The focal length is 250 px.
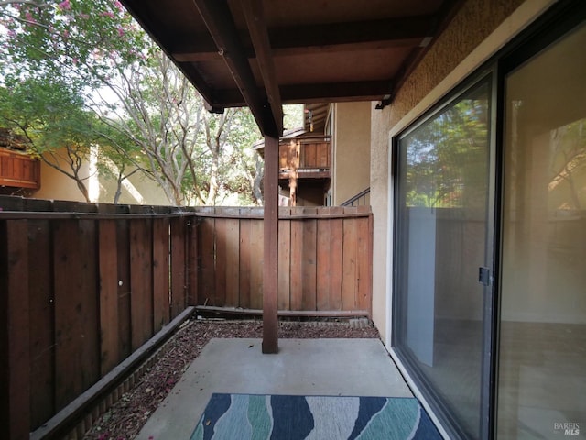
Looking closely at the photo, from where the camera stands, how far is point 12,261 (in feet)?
3.79

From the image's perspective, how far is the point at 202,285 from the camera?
330 centimetres

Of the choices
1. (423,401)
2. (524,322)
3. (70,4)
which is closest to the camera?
(524,322)

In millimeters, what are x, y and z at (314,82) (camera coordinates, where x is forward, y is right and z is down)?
(2326, 198, -1269)

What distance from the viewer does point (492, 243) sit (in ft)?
3.99

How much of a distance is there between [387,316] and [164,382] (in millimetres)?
2095

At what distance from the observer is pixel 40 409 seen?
52.7 inches

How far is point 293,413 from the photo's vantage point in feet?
5.74

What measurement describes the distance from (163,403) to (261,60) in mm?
2419

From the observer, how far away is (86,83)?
6.28 meters

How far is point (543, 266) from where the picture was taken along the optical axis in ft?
3.38

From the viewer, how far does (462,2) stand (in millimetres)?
1330

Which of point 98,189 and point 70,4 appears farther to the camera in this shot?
point 98,189

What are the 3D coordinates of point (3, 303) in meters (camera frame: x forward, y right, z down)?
(1.12, -1.29, 0.37)

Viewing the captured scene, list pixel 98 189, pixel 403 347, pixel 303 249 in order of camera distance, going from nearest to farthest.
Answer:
1. pixel 403 347
2. pixel 303 249
3. pixel 98 189

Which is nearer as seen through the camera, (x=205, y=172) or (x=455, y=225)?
(x=455, y=225)

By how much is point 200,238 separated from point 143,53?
17.4ft

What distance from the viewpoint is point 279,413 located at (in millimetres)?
1749

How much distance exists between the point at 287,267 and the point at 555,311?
2.49 meters

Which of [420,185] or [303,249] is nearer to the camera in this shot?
[420,185]

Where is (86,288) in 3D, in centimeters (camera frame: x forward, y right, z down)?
(164, -134, 44)

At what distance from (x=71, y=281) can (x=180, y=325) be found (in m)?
1.60

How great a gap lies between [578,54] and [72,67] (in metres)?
8.27
